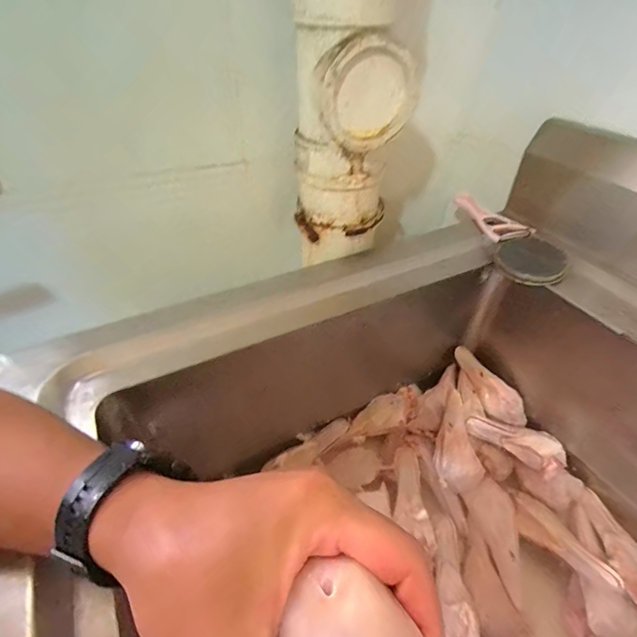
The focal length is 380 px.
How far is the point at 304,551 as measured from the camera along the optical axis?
151 millimetres

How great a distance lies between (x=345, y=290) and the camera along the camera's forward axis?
0.449 m

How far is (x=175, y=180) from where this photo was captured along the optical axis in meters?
0.519

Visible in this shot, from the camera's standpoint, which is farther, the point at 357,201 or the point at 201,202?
the point at 201,202

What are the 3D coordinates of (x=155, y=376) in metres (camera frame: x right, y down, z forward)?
(-0.149, 0.053, 0.351)

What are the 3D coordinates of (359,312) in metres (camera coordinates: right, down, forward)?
(0.047, -0.007, 0.438)

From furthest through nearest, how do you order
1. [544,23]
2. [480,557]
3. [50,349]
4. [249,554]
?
[544,23] > [480,557] > [50,349] > [249,554]

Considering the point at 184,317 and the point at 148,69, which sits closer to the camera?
the point at 184,317

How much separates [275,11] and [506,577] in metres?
0.823

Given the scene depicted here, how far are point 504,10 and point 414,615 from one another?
28.01 inches

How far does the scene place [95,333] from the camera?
14.58 inches

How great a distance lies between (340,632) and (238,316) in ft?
1.000

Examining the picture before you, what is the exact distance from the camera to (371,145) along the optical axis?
417 millimetres

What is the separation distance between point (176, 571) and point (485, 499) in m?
0.433

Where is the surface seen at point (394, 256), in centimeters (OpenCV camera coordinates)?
(9.6, -7.8, 48.4)

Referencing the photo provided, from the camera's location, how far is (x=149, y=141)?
0.623m

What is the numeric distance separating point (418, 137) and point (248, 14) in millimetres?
308

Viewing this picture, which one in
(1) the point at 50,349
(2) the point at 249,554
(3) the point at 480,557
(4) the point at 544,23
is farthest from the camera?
(4) the point at 544,23

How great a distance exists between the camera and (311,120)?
16.88 inches

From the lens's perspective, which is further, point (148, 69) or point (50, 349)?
point (148, 69)

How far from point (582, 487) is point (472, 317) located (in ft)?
0.844

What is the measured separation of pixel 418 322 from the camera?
0.516 m

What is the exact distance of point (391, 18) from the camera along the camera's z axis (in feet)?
1.232
